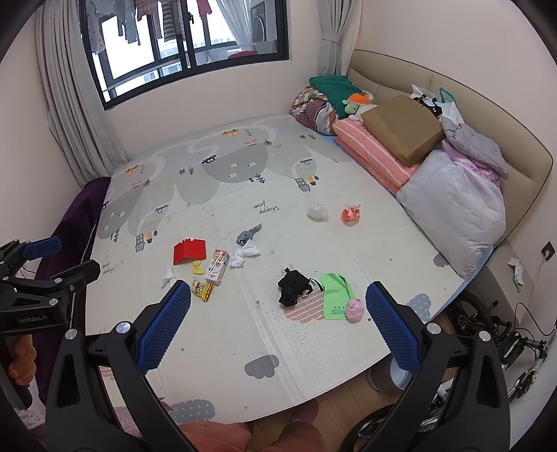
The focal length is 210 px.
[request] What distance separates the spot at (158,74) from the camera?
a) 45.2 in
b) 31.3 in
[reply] a
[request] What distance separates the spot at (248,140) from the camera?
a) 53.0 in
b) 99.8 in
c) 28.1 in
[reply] a
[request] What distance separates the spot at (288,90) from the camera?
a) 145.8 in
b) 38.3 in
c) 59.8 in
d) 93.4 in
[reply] c
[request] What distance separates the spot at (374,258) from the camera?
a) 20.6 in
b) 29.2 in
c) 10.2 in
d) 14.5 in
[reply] b
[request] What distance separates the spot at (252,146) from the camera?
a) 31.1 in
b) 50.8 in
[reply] b
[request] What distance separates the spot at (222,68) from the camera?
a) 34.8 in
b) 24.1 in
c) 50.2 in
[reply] c
